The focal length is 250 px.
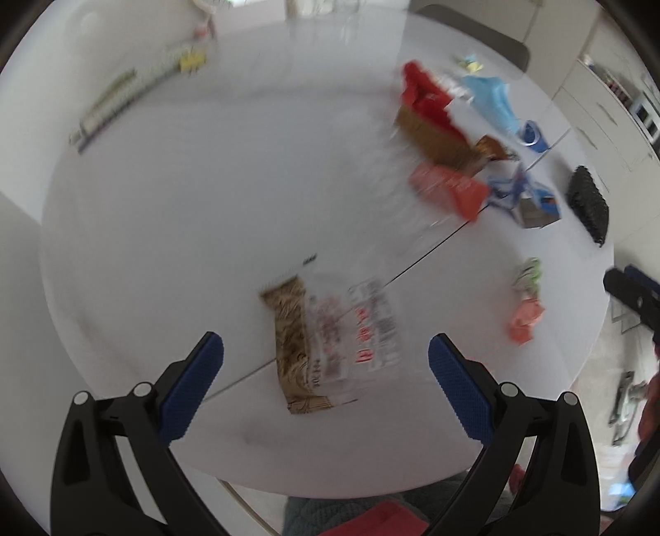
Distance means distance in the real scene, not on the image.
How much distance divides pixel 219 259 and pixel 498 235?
26.2 centimetres

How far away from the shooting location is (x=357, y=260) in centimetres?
19.9

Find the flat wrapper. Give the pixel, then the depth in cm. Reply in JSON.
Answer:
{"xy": [330, 342], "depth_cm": 17.7}

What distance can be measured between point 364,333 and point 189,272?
150mm

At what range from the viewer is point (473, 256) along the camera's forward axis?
0.20 metres

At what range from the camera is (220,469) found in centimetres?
14.1

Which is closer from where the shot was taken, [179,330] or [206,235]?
[179,330]

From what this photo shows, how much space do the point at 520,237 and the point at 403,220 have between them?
14.1 cm

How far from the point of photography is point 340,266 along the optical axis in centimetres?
19.6

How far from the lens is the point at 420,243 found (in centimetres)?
20.5

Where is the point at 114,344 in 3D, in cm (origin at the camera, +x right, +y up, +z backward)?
(-19.7, -7.1, -16.9)

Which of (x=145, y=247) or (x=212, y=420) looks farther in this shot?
(x=145, y=247)

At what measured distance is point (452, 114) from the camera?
27.3 centimetres

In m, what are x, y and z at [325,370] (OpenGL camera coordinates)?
(0.000, -0.071, -0.170)

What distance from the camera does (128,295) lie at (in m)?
0.18

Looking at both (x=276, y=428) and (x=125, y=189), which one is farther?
(x=125, y=189)

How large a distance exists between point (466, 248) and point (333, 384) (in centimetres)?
16.2

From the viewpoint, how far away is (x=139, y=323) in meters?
0.18
